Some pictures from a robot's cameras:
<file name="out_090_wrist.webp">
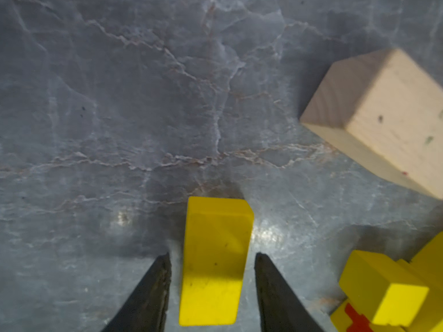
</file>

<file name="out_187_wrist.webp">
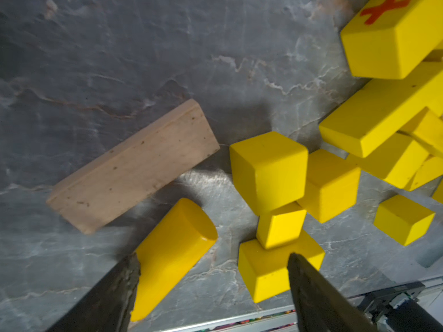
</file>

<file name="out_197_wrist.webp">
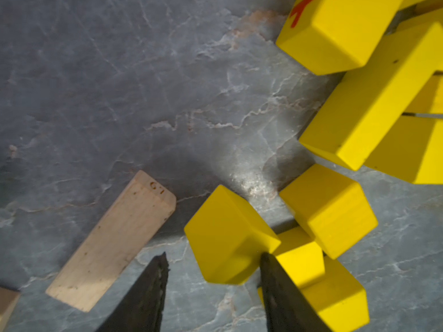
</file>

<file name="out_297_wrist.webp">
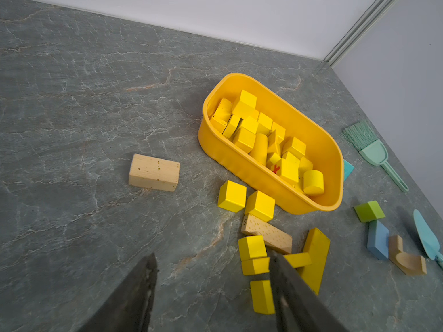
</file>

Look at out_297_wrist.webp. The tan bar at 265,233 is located 0.20 m from the end effector's fingertips.
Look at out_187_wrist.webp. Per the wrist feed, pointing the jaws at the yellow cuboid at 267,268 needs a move down.
